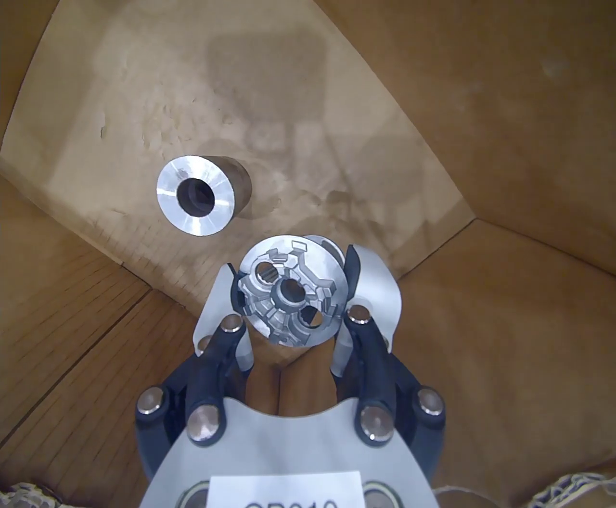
In this picture, how far from the camera is the round cast metal disc seen at (x=288, y=298)? Reply in plain English. About 10.5cm from the camera.
Estimate how far from the lens the short metal cylinder seen at (x=199, y=194) is. Reply in plain English. Looks like 12.6cm.
Work out how far point (x=494, y=286) is from the camera's viewpoint. Reply in plain English. Depth: 12.5cm.
Find out if point (x=99, y=20) is farther than 8cm from the camera
Yes or no? yes
Report the depth value at point (x=437, y=349). Reply in plain English. Its depth is about 13.0cm.
What's the range from the camera to point (x=467, y=424)? Reply in plain English. The camera is 9.7cm from point (x=467, y=424).
From this vantage point, how far off is point (x=105, y=255)? Reply in plain English. Its depth is about 17.6cm.
Check whether the distance from the camera to point (x=137, y=173) is below 26cm. Yes or no? yes
